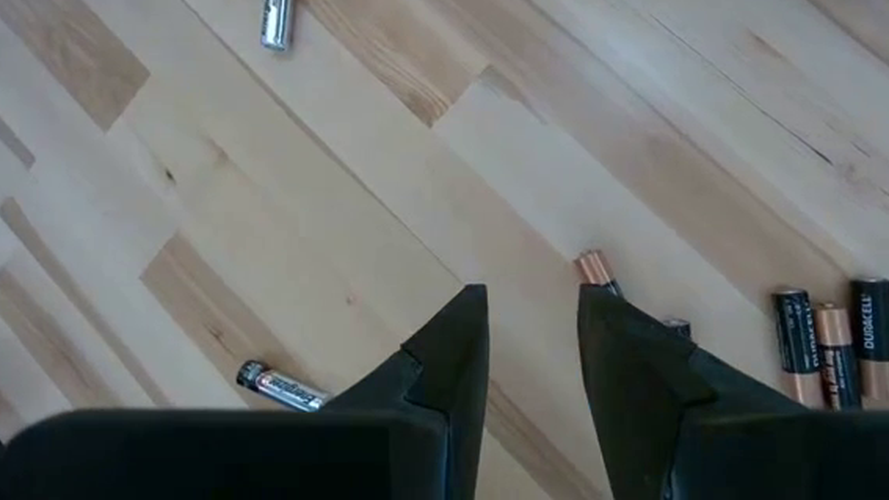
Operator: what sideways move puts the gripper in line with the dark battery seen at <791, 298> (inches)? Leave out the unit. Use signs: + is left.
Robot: -4.7
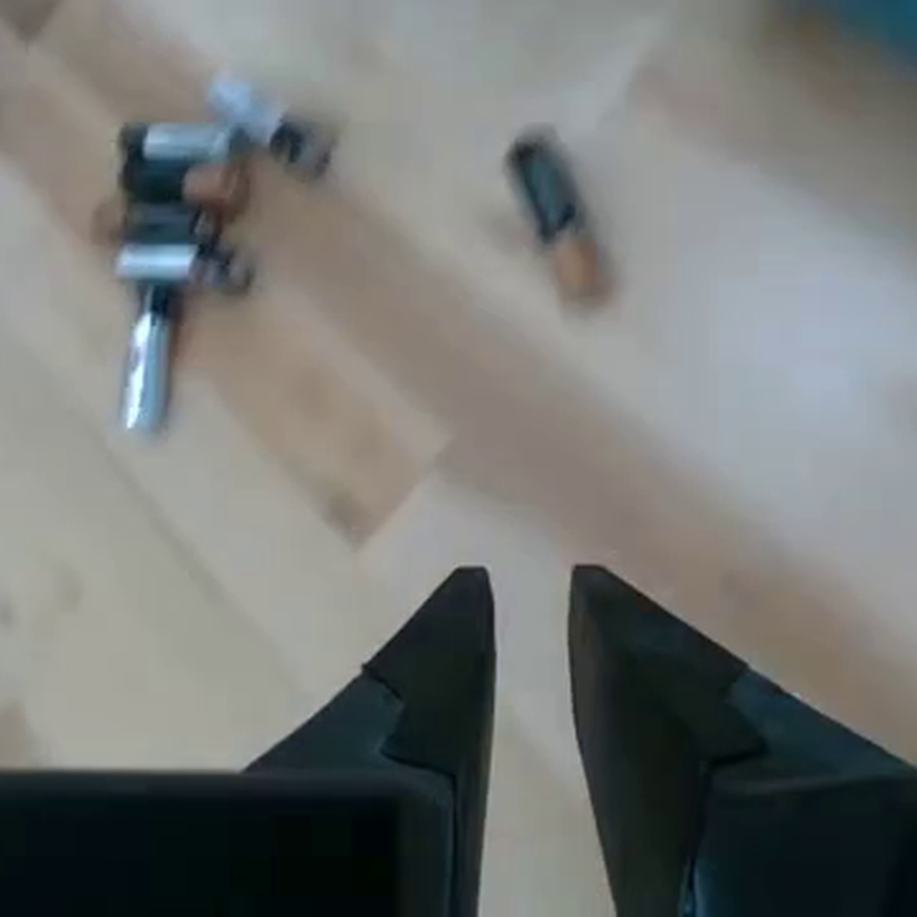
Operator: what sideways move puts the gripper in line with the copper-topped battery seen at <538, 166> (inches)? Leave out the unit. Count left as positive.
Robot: -0.6
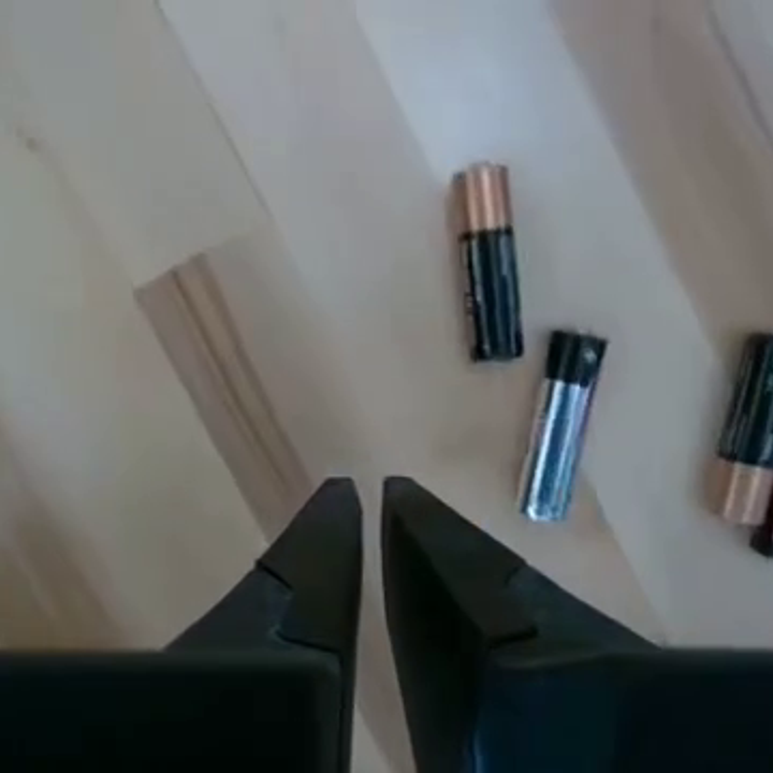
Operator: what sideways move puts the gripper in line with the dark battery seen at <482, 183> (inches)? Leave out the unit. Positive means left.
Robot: -1.4
